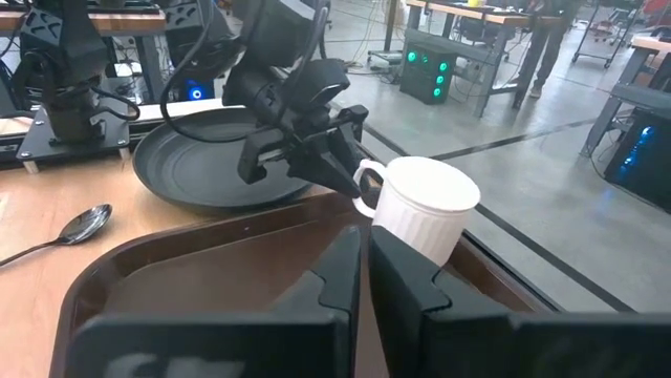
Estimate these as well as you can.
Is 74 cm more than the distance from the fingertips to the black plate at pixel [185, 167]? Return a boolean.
True

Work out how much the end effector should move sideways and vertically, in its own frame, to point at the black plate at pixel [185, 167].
21.7 cm to the left, then 8.2 cm down

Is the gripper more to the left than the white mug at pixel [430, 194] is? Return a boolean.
True

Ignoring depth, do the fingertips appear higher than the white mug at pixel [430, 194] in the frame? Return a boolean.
False

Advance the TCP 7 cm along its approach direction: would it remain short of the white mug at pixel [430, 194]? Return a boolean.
True

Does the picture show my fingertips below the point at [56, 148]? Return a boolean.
True

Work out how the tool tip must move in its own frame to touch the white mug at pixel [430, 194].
7.3 cm to the right, then 5.6 cm down, then 18.4 cm forward

